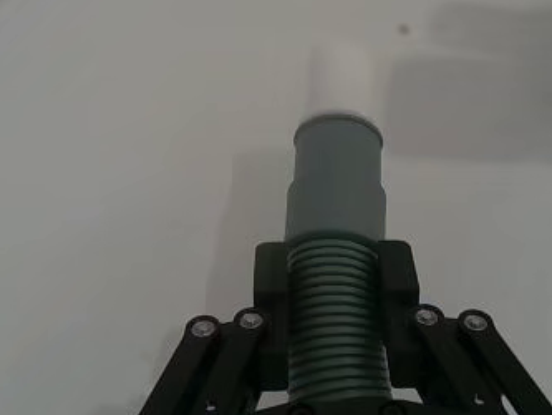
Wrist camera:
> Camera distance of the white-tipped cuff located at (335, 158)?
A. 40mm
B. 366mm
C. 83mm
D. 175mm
D
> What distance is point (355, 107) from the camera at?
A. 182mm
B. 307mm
A
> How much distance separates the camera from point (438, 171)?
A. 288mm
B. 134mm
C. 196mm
C
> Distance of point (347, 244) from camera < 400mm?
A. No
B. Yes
B
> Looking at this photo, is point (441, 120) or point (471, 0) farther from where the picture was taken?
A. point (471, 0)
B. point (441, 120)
A
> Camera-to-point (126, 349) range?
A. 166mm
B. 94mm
A
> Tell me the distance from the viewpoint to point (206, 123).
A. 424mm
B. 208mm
B
